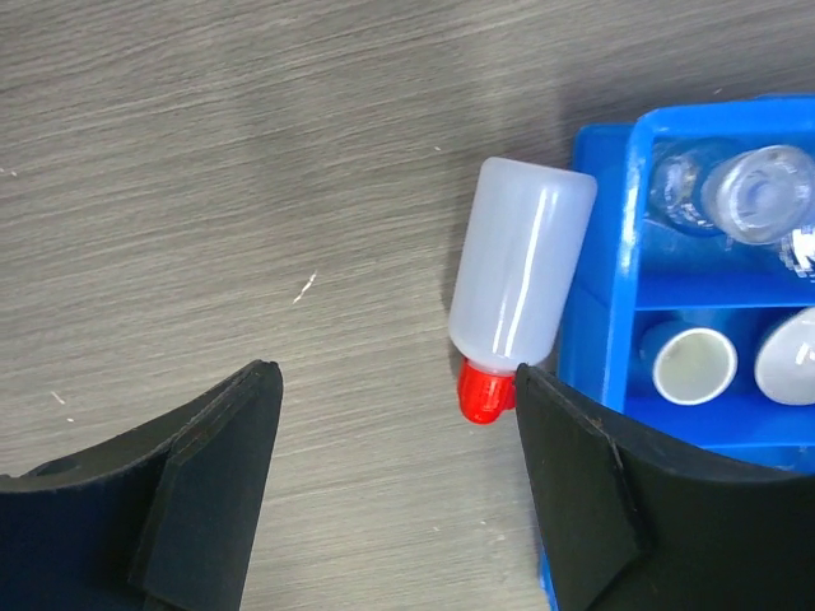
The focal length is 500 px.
**Question:** Answer true or false: in the wrist camera view, the gripper is to the left of the translucent bottle located at (530, 213).
**Answer:** true

**Question:** Turning the photo upside down by flipping it top to bottom, on which side would the blue divided bin located at (736, 292) appear, right or left?
**Answer:** right

**Question:** Sweeping left in the camera image, does the gripper travel away from or toward the translucent bottle located at (530, 213)?
**Answer:** away from

**Question:** If a rail moved the gripper sideways until it reached the red cap located at (485, 393), would it carry the gripper left or right in the camera image?
**Answer:** right

